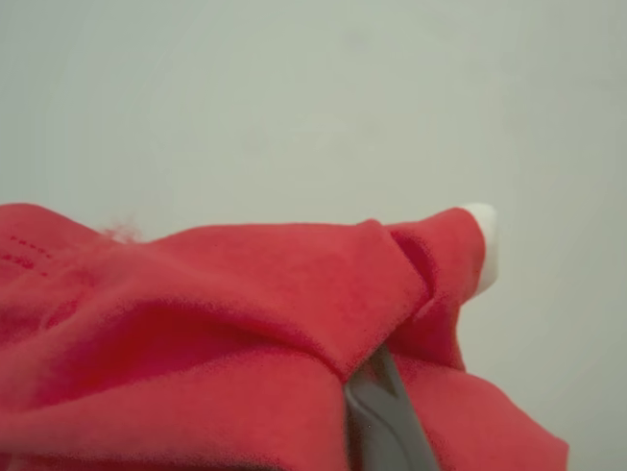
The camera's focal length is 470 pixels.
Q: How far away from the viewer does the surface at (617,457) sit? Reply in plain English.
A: Roughly 578 mm.
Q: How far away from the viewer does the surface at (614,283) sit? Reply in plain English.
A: Roughly 575 mm.
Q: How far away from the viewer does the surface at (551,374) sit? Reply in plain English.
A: Roughly 591 mm.
